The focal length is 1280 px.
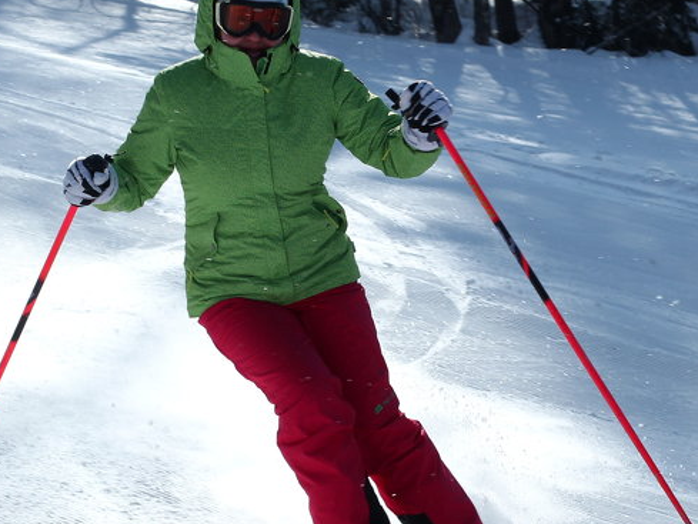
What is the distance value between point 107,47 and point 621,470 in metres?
8.74

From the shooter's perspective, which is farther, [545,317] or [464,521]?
[545,317]

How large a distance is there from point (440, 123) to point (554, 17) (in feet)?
44.4

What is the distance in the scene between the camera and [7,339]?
4.79 m

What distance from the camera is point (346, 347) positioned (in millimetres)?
3174

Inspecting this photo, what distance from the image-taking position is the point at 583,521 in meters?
3.61

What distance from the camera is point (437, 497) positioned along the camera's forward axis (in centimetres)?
309

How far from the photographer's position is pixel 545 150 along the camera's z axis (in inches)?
325

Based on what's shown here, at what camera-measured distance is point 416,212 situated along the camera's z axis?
21.8ft

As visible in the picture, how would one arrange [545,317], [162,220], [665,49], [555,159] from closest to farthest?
[545,317] < [162,220] < [555,159] < [665,49]

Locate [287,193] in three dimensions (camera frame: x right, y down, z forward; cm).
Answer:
(-15, -17, 319)

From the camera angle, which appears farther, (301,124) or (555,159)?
(555,159)

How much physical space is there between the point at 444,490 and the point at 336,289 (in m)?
0.58

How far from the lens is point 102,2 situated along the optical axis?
48.6 feet

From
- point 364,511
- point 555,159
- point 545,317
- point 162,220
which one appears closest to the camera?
point 364,511

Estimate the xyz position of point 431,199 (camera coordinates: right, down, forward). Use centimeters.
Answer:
(44, -33, 684)

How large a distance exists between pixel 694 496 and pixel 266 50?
1.86 m

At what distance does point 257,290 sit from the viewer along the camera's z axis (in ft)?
10.5

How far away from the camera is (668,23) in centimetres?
1607

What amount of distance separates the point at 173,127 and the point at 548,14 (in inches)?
538

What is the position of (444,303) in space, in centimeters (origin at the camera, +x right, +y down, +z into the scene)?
(40, 17, 537)

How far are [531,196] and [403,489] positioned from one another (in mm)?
4183

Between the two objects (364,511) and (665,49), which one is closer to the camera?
(364,511)
